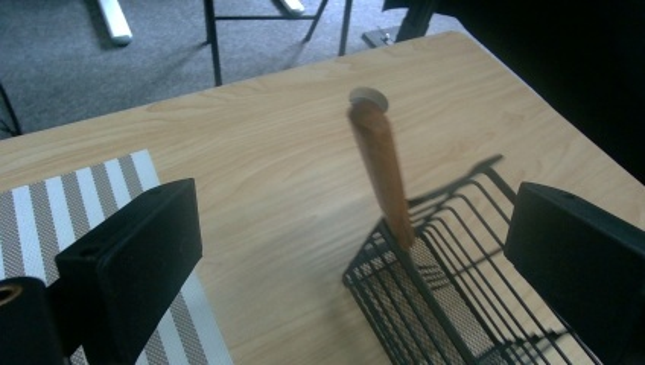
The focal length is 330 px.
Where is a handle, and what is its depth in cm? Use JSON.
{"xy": [381, 171], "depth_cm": 11.8}
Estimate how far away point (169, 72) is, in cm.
119.9
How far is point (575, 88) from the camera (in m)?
1.052
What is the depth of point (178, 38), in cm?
130.2
